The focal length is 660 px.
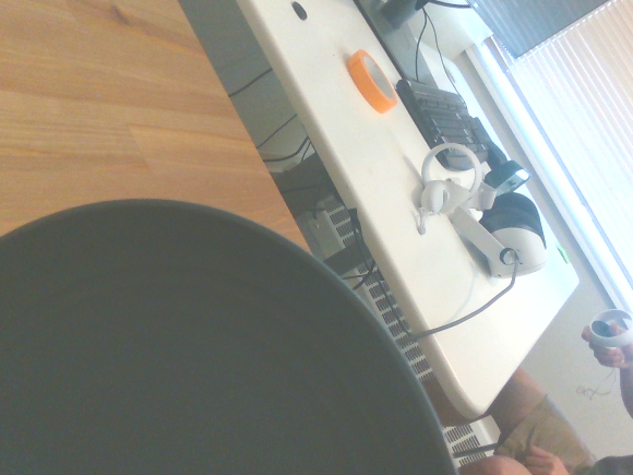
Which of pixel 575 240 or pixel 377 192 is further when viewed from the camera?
pixel 575 240

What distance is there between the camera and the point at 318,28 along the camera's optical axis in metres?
1.037

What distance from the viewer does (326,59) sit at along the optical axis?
3.255ft

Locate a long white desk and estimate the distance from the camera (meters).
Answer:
(380, 177), 0.916 meters

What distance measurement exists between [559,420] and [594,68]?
1250 mm

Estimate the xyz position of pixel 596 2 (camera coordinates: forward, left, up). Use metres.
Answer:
(1.795, -0.753, 0.633)

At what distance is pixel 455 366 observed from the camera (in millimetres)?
791

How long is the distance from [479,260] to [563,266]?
90.5cm

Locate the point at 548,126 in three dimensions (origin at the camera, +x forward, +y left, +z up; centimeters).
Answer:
(238.5, -83.2, 40.0)

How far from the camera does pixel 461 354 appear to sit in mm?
832

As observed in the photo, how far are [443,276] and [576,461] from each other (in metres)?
1.050

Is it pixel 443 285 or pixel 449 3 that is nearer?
pixel 443 285

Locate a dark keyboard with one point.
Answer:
(439, 111)

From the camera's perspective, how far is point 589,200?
2.328 meters

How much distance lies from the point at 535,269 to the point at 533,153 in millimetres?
1381

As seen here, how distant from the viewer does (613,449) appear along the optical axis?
2.310 m

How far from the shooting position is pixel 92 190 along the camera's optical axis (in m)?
0.445

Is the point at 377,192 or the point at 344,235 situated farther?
the point at 344,235

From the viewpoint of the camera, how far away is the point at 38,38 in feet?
1.585
